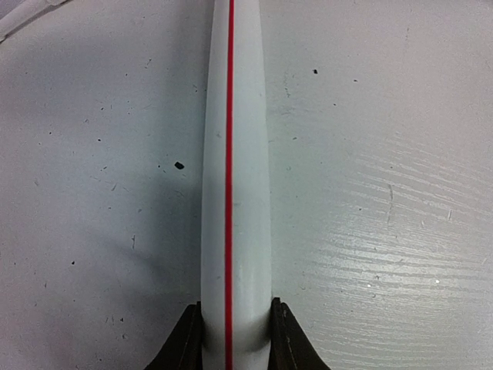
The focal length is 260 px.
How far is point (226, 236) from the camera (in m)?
0.090
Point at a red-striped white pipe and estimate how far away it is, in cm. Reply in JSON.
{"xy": [236, 296], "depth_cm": 8.2}
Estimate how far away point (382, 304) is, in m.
0.087
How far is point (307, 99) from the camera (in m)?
0.117
